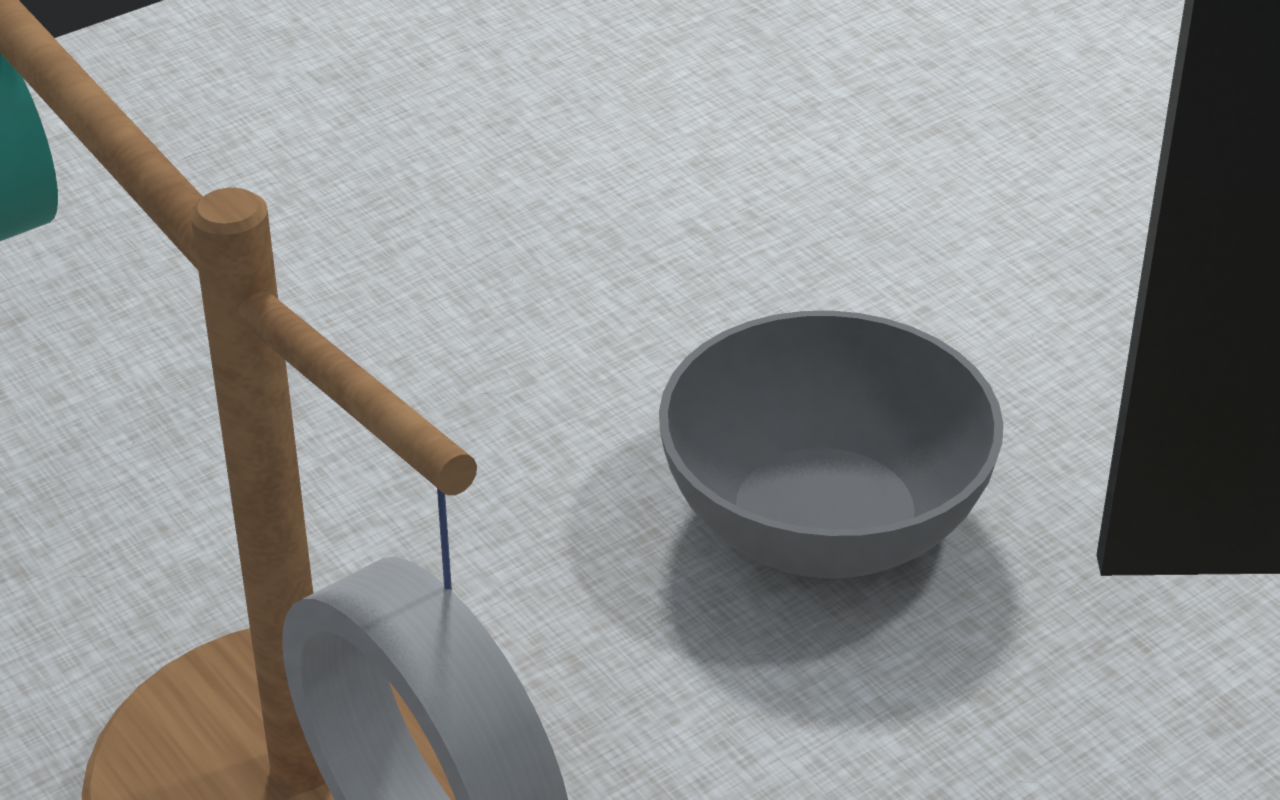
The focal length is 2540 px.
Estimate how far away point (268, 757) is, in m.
0.76
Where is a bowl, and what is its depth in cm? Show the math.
Pixel: (830, 440)
Edge pixels: (664, 450), (1002, 438)
Size in pixels = sqrt((1002 - 664)^2 + (450 - 438)^2) = 338 px
Real size: about 11.1 cm
Distance = focal length * real size / size in pixels = 2540 * 11.1 / 338 = 83.4 cm
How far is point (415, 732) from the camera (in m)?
0.78
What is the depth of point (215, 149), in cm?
104.0
